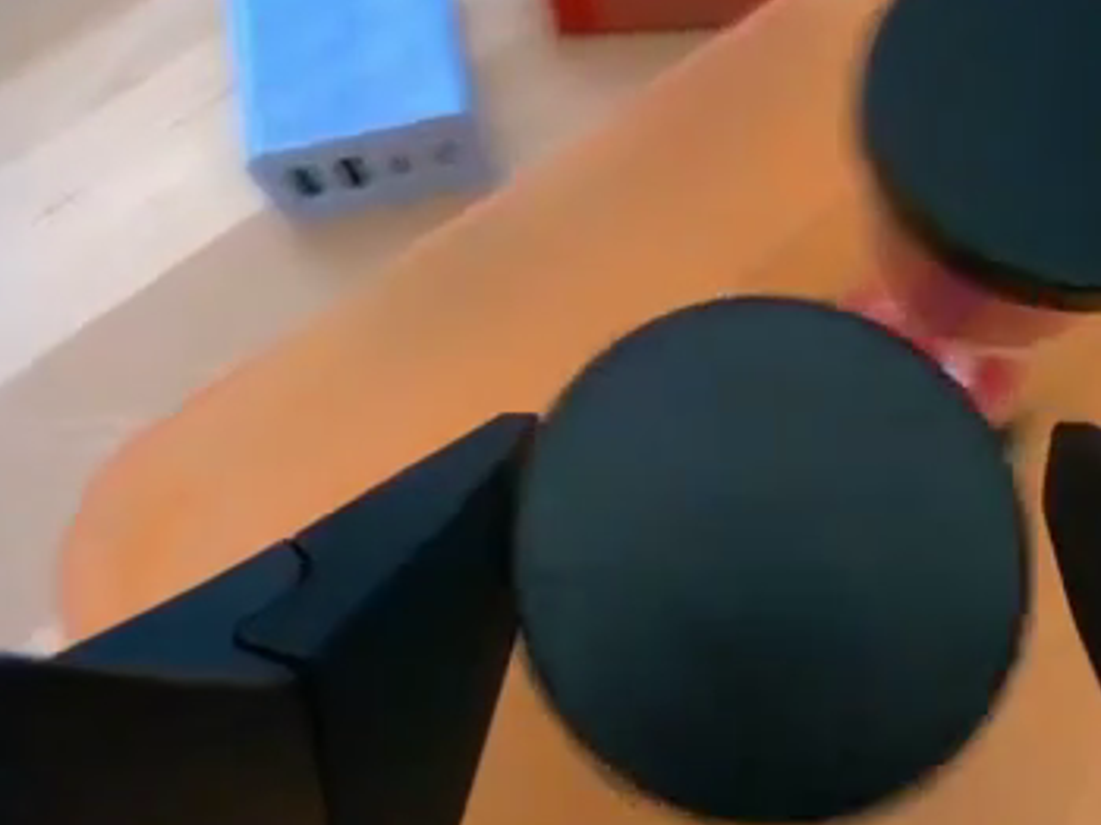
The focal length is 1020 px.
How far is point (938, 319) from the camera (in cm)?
11.9
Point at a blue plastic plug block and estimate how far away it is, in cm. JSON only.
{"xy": [347, 11], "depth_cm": 20.5}
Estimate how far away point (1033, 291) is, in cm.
10.2
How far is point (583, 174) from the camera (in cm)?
22.0
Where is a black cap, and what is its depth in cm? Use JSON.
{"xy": [772, 543], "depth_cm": 8.4}
